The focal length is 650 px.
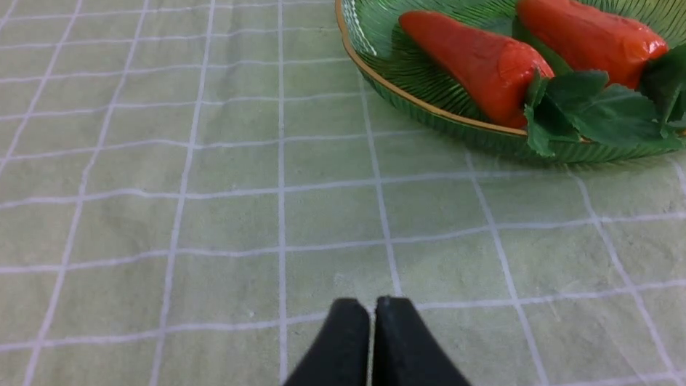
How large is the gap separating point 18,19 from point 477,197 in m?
0.344

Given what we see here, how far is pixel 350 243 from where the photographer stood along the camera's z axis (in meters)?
0.295

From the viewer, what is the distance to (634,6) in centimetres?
42.6

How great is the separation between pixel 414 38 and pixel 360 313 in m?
0.313

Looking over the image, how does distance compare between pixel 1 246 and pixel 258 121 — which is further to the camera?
pixel 258 121

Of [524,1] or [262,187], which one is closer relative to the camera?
[262,187]

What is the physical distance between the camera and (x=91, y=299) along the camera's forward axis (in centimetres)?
27.8

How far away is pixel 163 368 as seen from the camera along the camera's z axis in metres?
0.253

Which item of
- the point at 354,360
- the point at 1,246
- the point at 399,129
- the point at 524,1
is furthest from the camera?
the point at 524,1

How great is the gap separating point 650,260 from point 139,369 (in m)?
0.215

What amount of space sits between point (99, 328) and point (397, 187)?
14.6 centimetres

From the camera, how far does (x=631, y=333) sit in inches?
10.08

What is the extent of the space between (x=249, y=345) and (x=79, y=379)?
64mm

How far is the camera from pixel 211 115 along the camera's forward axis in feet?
1.213

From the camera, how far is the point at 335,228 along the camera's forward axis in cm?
30.2

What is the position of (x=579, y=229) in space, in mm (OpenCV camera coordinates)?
(107, 16, 295)

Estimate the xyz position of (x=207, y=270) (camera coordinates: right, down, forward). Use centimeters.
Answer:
(-5.9, 3.4, 28.7)

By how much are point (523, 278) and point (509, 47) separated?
4.43 inches

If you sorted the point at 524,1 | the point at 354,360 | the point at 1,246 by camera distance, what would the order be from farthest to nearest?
1. the point at 524,1
2. the point at 1,246
3. the point at 354,360

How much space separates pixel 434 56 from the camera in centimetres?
36.7

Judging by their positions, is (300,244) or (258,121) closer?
(300,244)

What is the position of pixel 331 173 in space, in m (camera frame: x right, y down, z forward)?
(-0.006, -0.010, 0.330)

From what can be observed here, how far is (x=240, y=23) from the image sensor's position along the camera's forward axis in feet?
1.462
